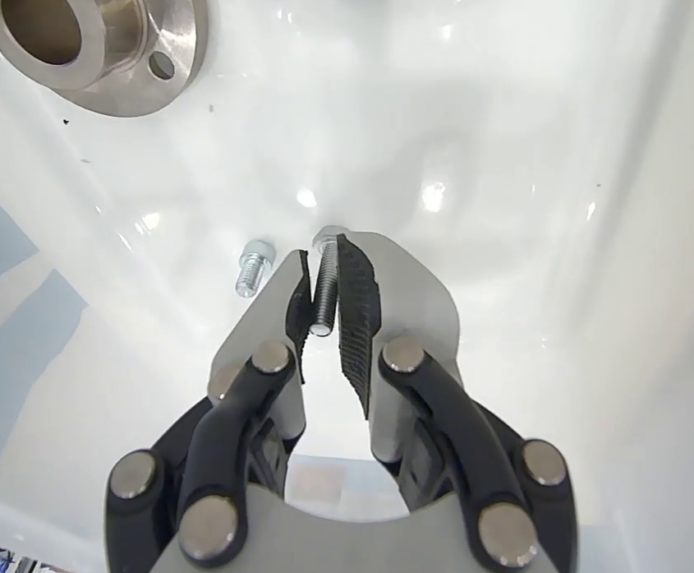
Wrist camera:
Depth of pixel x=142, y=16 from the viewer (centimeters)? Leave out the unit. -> 8.6
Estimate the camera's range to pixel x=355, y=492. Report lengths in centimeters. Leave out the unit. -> 15.2
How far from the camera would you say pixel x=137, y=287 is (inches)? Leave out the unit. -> 7.1
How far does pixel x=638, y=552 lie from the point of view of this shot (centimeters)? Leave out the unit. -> 11.4
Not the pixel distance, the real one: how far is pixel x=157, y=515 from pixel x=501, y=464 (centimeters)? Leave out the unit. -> 5.8
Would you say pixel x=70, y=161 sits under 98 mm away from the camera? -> Nope
